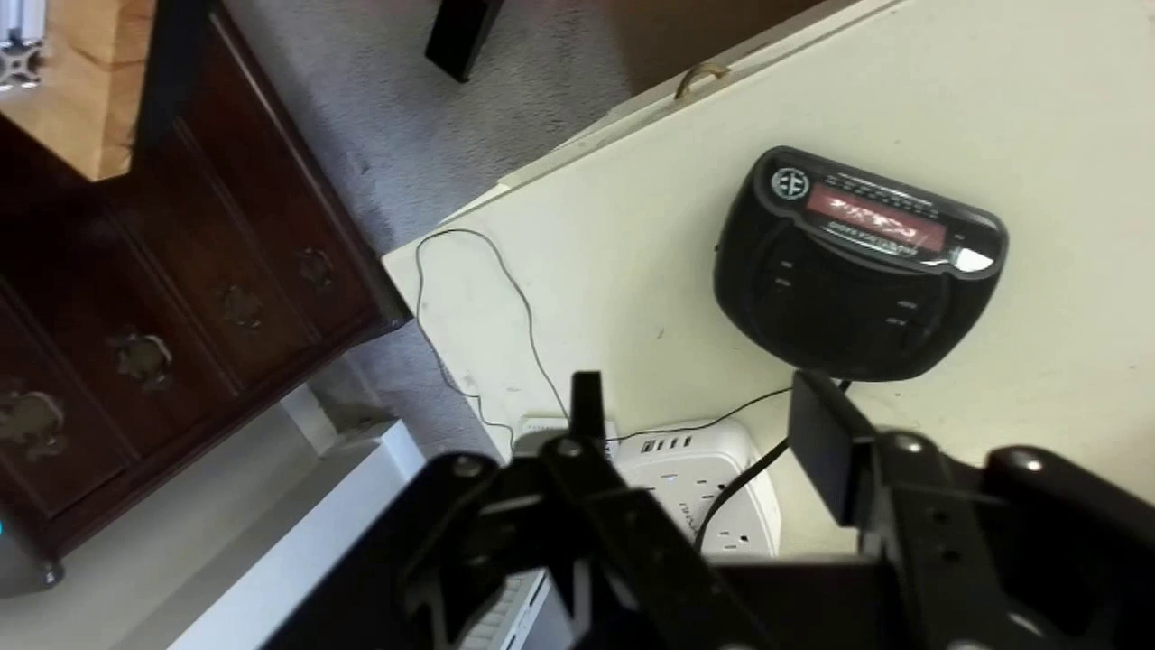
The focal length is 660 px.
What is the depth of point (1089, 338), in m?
0.365
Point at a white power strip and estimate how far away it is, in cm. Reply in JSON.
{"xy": [683, 463], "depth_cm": 44.1}
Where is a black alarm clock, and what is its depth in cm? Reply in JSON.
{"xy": [860, 263], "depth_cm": 33.2}
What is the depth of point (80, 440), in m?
0.788
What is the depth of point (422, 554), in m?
0.094
